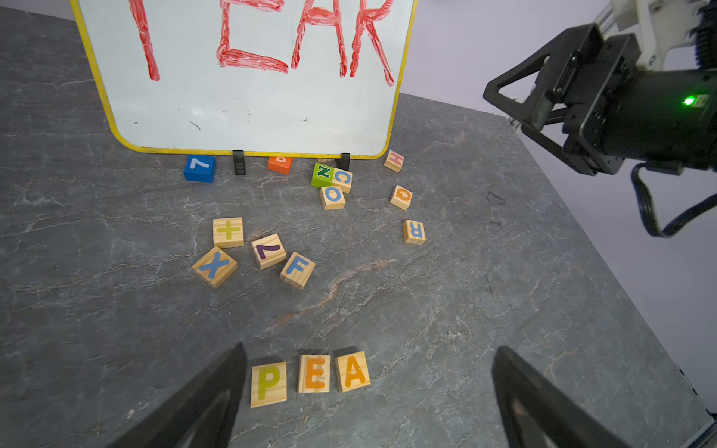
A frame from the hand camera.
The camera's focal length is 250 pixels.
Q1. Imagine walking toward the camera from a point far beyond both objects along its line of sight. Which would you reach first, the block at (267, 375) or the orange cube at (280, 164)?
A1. The orange cube.

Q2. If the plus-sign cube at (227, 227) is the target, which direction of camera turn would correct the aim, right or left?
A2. Left.

